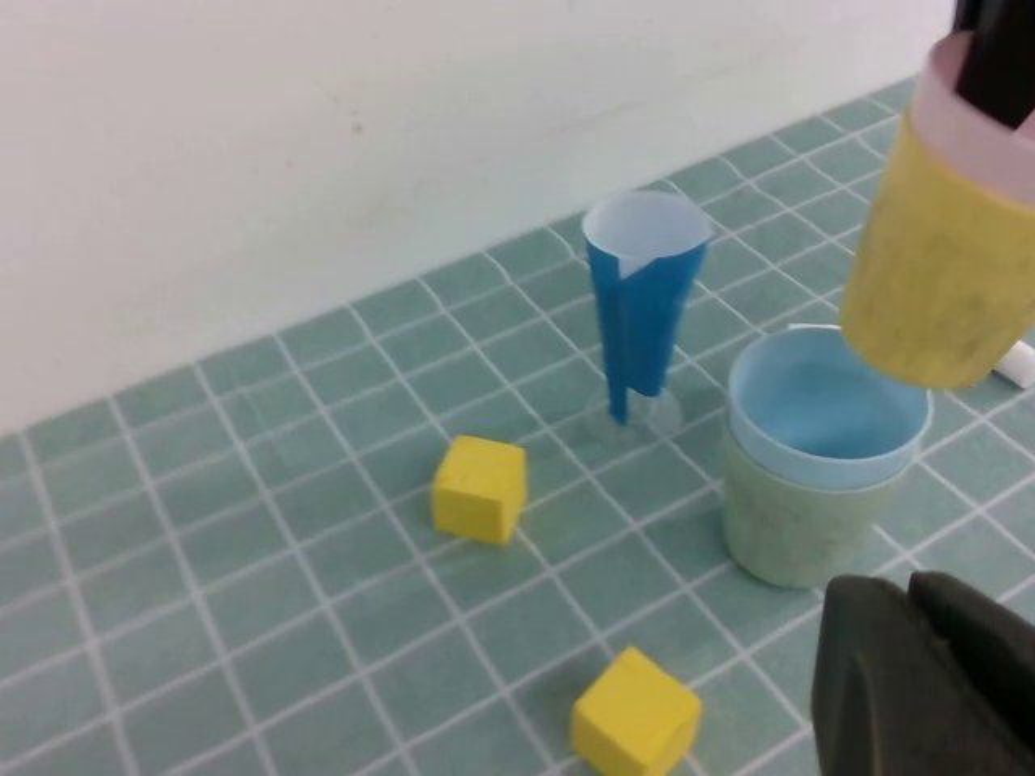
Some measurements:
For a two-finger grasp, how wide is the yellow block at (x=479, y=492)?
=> Around 1.8 inches.
